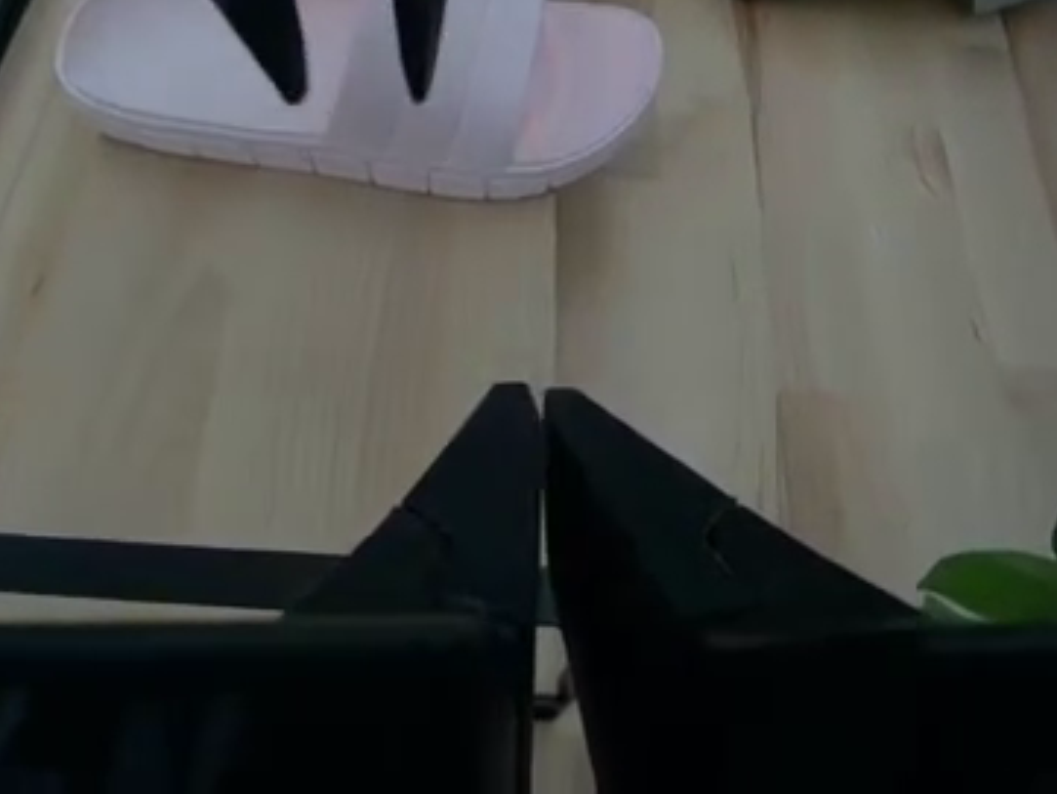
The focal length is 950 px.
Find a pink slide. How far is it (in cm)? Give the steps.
Position in the image: (548, 71)
Edge pixels: (77, 12), (652, 104)
Size in the image = sqrt((652 - 77)**2 + (104 - 12)**2) = 582 px
Physical size ~ 24.9 cm
Depth = focal length * physical size / size in the image = 950 * 24.9 / 582 = 40.6 cm
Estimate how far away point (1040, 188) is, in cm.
44.5
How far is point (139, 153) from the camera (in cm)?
42.4
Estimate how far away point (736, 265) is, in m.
0.424
